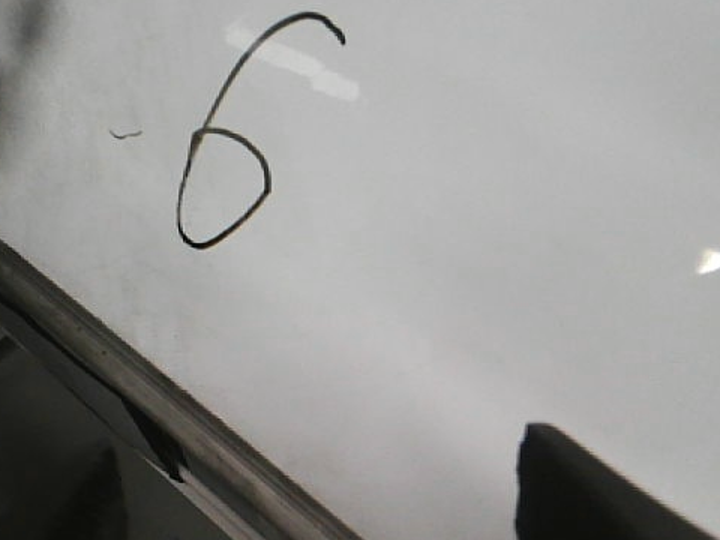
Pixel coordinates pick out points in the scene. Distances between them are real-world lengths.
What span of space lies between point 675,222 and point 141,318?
0.22 meters

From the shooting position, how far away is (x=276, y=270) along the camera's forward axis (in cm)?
28.6

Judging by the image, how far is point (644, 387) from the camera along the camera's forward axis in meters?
0.23

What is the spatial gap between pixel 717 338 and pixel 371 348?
11.2 centimetres

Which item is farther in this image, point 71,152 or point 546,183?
point 71,152

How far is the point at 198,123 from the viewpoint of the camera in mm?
298

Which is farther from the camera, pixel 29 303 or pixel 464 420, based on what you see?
pixel 29 303

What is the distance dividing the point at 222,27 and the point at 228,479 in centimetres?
18.0

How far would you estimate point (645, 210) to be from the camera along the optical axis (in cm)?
22.7

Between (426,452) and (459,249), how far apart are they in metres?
0.07

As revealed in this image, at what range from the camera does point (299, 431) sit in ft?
0.94

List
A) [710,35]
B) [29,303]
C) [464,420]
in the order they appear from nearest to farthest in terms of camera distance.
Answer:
[710,35]
[464,420]
[29,303]

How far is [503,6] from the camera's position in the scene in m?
0.24

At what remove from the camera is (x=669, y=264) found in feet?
0.74

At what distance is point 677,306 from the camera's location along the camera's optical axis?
225mm

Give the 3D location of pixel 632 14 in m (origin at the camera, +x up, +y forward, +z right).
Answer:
(0.075, 0.224, 0.080)

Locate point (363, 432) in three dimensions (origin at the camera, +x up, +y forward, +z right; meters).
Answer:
(-0.061, 0.276, 0.001)

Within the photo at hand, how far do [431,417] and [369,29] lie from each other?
0.14 m

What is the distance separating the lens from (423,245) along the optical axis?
0.26 metres

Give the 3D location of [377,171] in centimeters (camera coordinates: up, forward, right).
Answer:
(3.5, 26.1, 0.6)

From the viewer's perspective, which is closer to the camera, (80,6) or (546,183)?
(546,183)

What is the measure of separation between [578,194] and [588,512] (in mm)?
158

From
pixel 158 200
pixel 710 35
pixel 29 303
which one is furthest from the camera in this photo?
pixel 29 303
